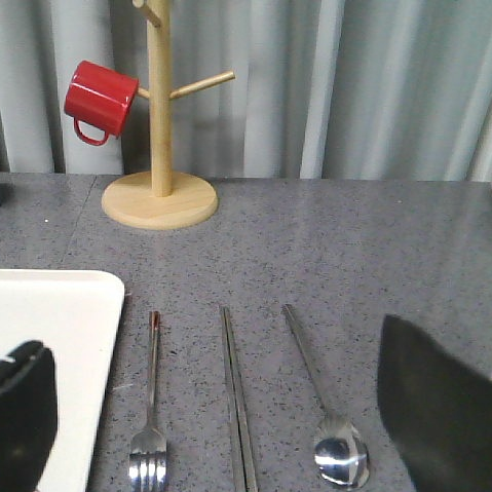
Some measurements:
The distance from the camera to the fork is 33.7 centimeters.
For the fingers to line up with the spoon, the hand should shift 8.5 centimeters right.
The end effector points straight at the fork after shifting 4.5 centimeters left and 18.4 centimeters down.
